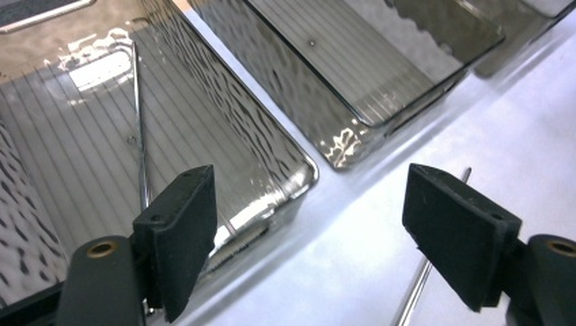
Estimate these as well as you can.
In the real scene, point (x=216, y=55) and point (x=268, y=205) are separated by 0.114 m, point to point.
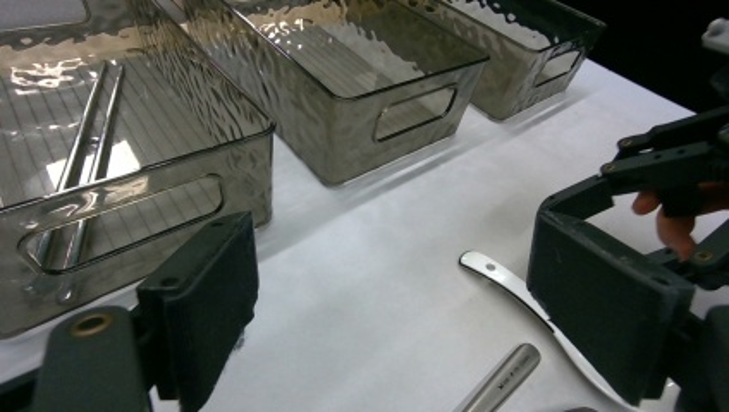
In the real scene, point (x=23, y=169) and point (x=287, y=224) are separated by 0.177 m, point to point.
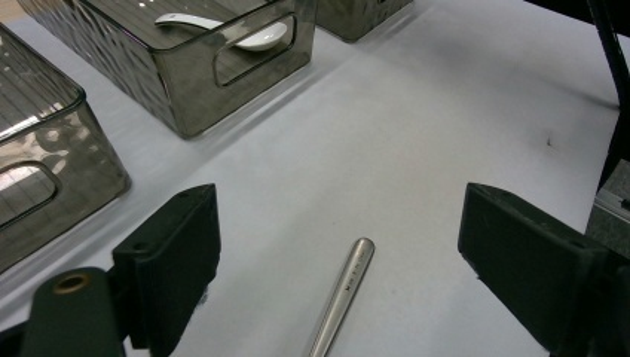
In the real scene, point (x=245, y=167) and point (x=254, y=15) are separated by 0.103 m, point to point.
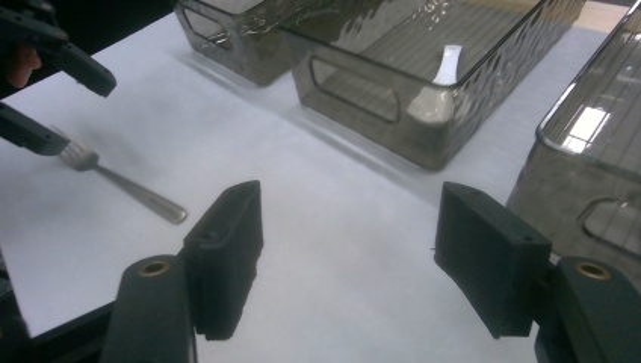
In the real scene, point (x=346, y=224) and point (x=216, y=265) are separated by 0.165 m, point to point.
